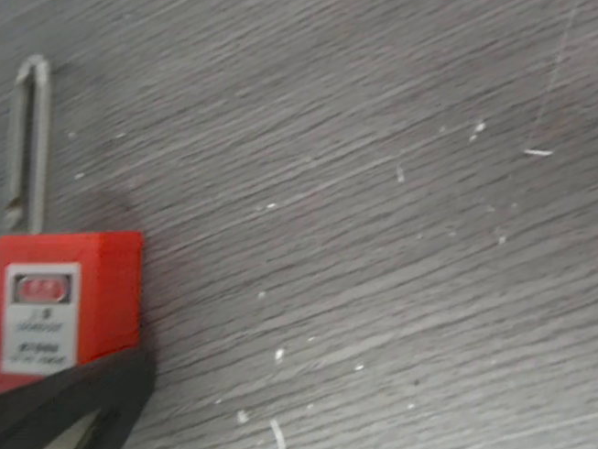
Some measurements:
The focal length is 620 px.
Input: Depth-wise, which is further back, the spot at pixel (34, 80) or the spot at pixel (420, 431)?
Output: the spot at pixel (34, 80)
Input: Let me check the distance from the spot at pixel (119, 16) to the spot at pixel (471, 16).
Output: 128 mm
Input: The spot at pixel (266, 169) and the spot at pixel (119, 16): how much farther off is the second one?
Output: 32 mm
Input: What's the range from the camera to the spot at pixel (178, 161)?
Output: 217 mm
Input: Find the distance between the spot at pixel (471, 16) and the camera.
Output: 163 mm
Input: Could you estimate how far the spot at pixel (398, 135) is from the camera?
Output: 175 mm
